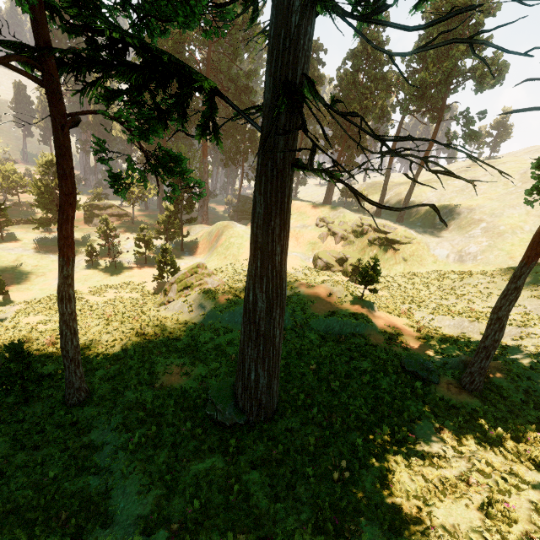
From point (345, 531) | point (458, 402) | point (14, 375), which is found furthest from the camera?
point (14, 375)

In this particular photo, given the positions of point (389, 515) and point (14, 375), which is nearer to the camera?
point (389, 515)

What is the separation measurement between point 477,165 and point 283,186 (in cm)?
7319

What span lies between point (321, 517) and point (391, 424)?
4999 millimetres

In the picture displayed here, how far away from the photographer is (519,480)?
7723mm

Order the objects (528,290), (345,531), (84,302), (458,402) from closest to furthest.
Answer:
1. (345,531)
2. (458,402)
3. (528,290)
4. (84,302)

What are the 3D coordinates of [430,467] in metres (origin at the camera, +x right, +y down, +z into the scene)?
(5.16, 6.35, 8.67)

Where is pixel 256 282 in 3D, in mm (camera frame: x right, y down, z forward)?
(-471, 440, 9719)

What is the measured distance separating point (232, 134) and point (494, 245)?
50.4 m

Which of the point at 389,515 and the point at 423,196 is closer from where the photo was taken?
the point at 389,515

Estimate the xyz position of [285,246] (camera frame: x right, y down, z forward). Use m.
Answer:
(0.55, -0.82, 9.58)

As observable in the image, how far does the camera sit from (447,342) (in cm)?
1689

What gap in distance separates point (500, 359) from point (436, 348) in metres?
3.03

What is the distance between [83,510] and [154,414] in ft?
12.2

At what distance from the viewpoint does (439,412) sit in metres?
11.1

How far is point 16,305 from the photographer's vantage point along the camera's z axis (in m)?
27.2

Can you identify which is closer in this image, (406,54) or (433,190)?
(406,54)

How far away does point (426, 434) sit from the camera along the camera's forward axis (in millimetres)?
10164

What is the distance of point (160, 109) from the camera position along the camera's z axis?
10.4 metres

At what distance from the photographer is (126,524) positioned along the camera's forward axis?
309 inches

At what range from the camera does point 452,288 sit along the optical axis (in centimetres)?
2869

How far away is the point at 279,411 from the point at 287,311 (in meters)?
8.25

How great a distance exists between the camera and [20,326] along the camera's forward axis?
22.5m
